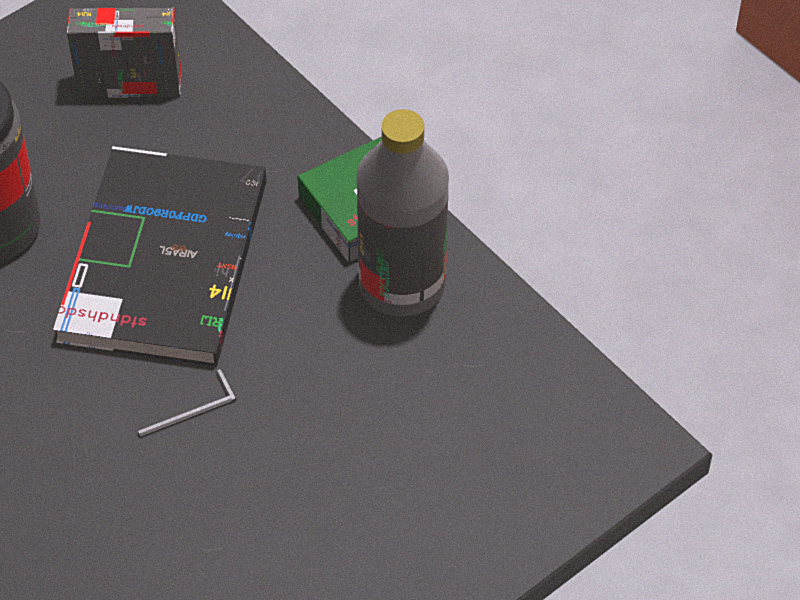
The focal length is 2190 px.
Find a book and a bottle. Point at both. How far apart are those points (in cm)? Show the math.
Book: at (162, 256), depth: about 166.7 cm
Bottle: at (402, 219), depth: about 156.1 cm
Gap in the image plane: about 18.4 cm
Depth gap = 166.7 - 156.1 = 10.6 cm
Distance = sqrt(gap in the image plane^2 + depth gap^2) = sqrt(18.4^2 + 10.6^2) = 21.2 cm
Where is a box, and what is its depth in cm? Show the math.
Location: (124, 52)
Edge pixels: (70, 53), (178, 51)
Span in pixels = sqrt((178 - 70)^2 + (53 - 51)^2) = 108 px
Physical span: about 8.6 cm
Distance = focal length * physical span / span in pixels = 2190 * 8.6 / 108 = 174.4 cm
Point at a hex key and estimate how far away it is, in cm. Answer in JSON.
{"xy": [197, 410], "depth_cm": 160.1}
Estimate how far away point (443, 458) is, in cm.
158.2
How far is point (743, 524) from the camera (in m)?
2.355
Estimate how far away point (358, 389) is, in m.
1.617
